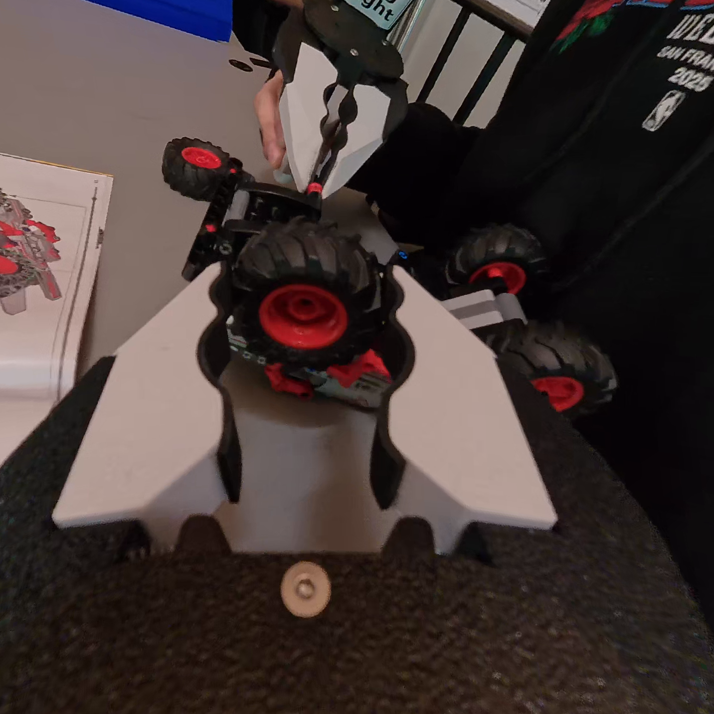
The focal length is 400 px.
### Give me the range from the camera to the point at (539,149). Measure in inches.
10.2 inches

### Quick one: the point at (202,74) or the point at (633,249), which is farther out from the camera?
the point at (202,74)

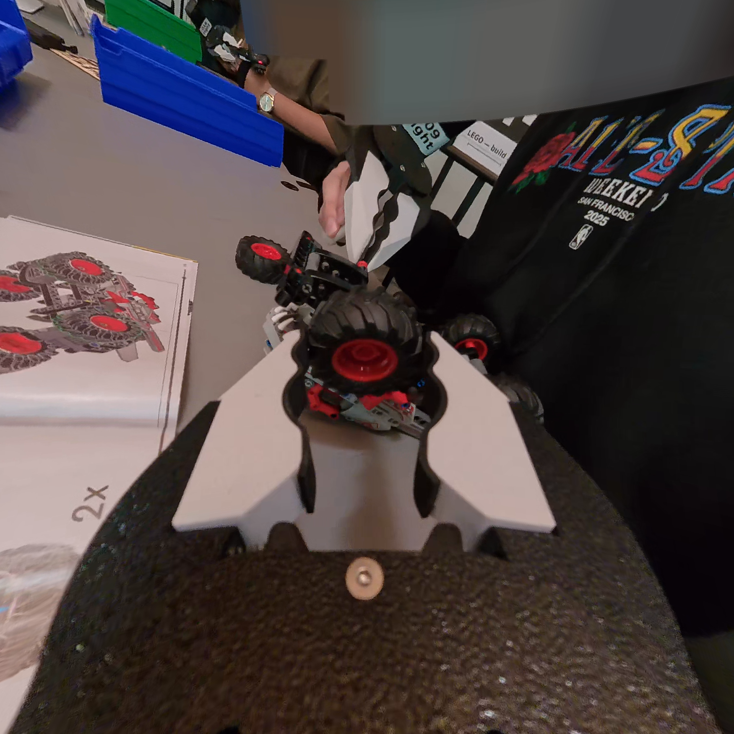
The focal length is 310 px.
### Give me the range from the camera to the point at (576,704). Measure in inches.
1.5 inches

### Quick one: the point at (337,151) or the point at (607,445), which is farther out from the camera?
the point at (337,151)

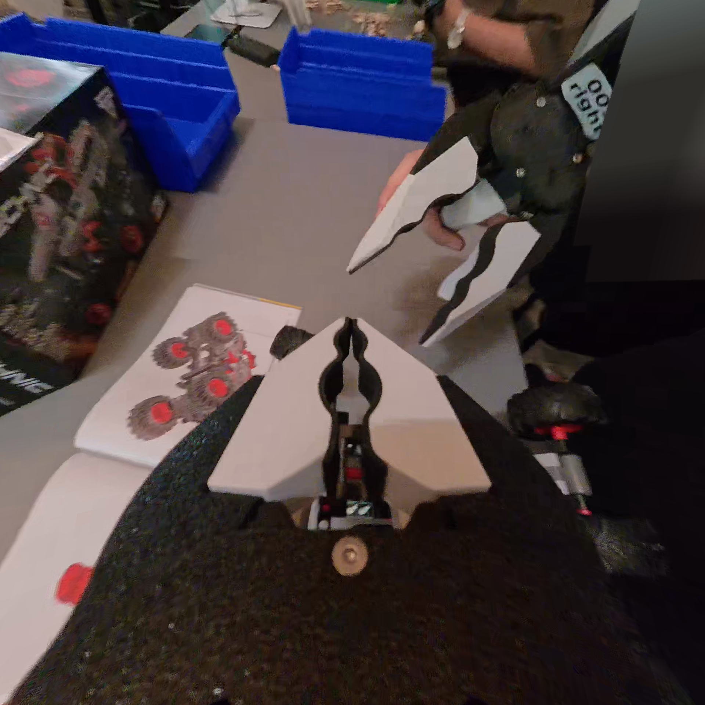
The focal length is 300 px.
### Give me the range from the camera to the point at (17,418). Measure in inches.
9.8 inches

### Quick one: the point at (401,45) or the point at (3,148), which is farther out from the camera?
the point at (401,45)

